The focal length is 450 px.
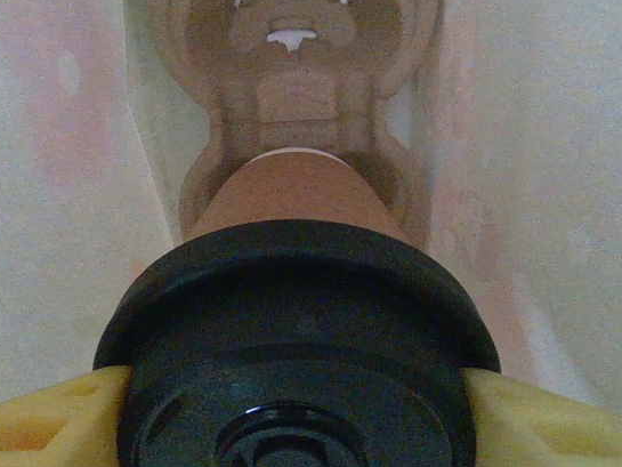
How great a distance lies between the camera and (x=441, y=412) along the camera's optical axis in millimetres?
75

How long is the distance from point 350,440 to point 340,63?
14.6 cm

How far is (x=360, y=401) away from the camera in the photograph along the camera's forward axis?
0.238ft

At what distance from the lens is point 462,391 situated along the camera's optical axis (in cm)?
8.1

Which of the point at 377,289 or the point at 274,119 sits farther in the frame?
the point at 274,119

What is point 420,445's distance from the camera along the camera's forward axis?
7.9cm

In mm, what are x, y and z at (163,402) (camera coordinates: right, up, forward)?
(-24, -27, 71)

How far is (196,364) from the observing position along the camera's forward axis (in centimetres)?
6.9

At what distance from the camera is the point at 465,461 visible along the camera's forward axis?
0.269 ft

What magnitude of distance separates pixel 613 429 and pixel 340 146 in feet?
0.460

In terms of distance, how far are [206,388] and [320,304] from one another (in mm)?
22

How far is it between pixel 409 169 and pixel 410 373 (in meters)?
0.139

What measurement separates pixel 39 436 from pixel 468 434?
0.072m

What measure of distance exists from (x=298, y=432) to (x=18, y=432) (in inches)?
1.79

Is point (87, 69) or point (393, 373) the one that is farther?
point (87, 69)

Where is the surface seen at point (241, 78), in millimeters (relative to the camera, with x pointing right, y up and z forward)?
(-28, 62, 178)

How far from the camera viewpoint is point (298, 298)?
0.074 m

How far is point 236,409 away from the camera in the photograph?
73mm

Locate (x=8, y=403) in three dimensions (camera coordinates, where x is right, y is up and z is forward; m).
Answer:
(-0.051, -0.029, 0.073)

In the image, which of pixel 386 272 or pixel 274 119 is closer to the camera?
pixel 386 272

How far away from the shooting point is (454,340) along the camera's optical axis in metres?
0.089
